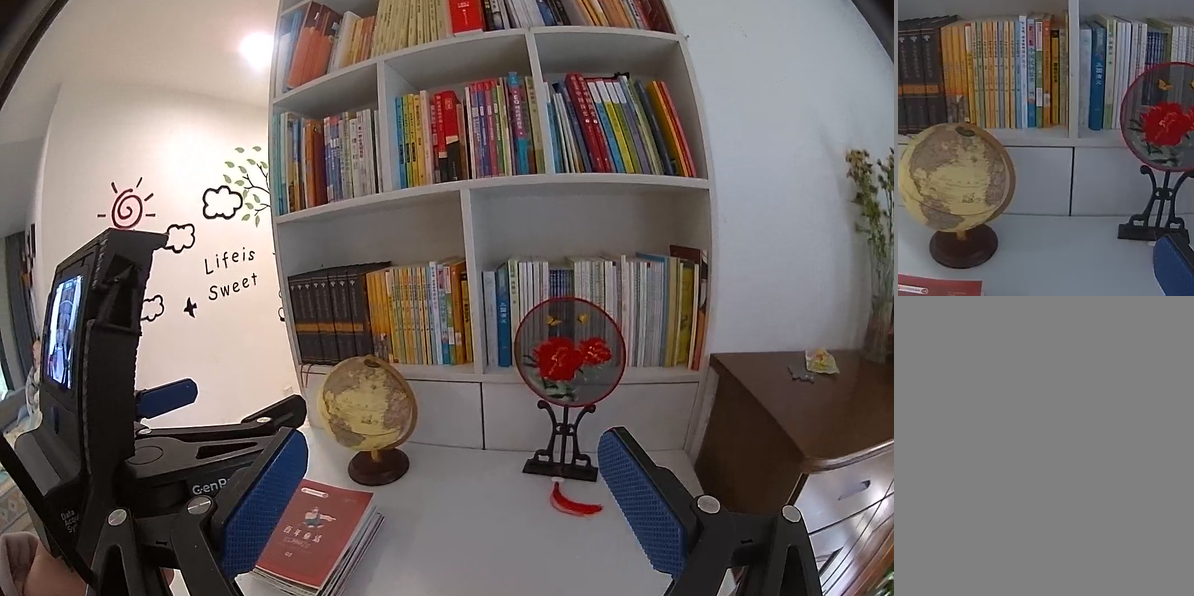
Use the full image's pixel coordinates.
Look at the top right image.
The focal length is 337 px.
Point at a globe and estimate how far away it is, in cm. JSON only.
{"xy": [958, 180], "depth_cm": 50.5}
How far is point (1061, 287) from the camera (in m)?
0.550
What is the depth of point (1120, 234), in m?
0.653
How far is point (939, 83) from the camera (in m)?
0.673
